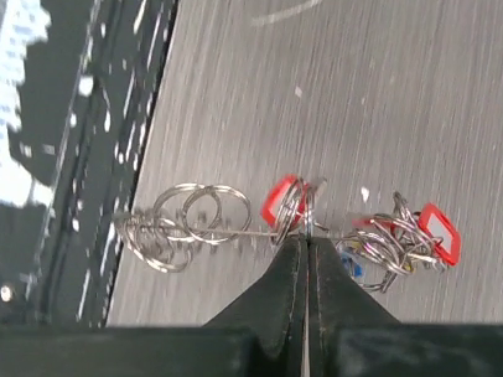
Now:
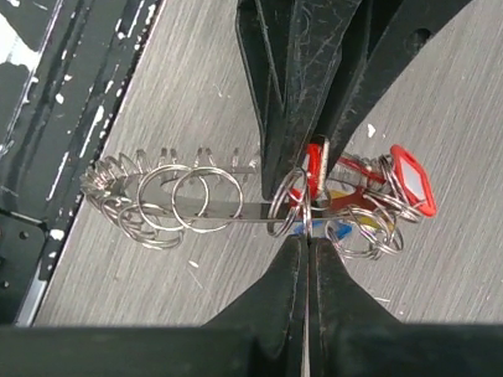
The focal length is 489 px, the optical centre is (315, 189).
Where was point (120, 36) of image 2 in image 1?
[120, 158]
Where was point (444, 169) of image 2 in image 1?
[447, 215]
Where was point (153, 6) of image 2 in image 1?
[143, 128]
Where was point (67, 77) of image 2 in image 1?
[79, 204]
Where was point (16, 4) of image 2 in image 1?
[29, 153]
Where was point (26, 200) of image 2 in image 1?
[58, 322]
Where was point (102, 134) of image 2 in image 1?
[116, 250]
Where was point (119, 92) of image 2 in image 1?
[126, 207]
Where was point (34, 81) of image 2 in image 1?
[51, 214]
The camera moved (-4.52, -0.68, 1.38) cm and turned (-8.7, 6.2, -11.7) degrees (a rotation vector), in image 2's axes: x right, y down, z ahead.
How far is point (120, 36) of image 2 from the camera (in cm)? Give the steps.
Same point in image 1: (120, 158)
Lens distortion: small
With the camera's turn undone = (120, 158) rotated by (8.7, -6.2, 11.7) degrees = (69, 31)
Disparity in x = 69 - 120 = -51 px
Pixels from centre = 69 - 315 = -246 px
Depth = (focal length * move right - pixels from centre * move ahead) / disparity = (489 * (-4.52) - (-246) * 1.38) / (-51) = (-2210.28 - (-339.48)) / (-51) = -1870.8 / (-51) = 36.7 cm
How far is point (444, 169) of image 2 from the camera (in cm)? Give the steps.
Same point in image 1: (447, 215)
Lens distortion: small
With the camera's turn undone = (447, 215) rotated by (8.7, -6.2, 11.7) degrees = (392, 162)
Disparity in x = 392 - 444 = -52 px
Pixels from centre = 392 - 315 = 77 px
Depth = (focal length * move right - pixels from centre * move ahead) / disparity = (489 * (-4.52) - 77 * 1.38) / (-52) = (-2210.28 - 106.26) / (-52) = -2316.54 / (-52) = 44.5 cm
